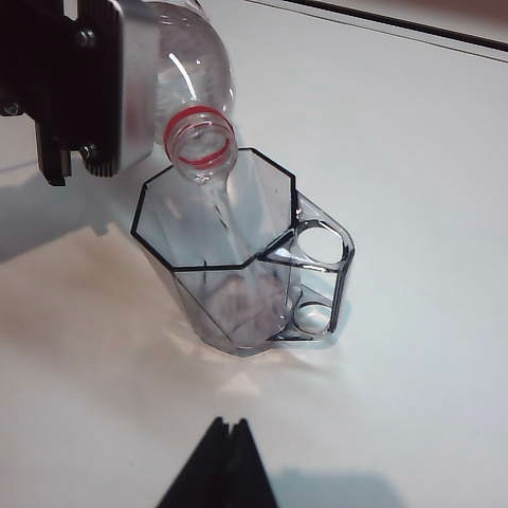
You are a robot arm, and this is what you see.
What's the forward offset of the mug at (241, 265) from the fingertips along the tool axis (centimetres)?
11.0
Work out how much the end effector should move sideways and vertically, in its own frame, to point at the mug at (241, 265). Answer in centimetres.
0.9 left, 3.0 down
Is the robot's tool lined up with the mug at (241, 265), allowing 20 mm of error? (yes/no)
no
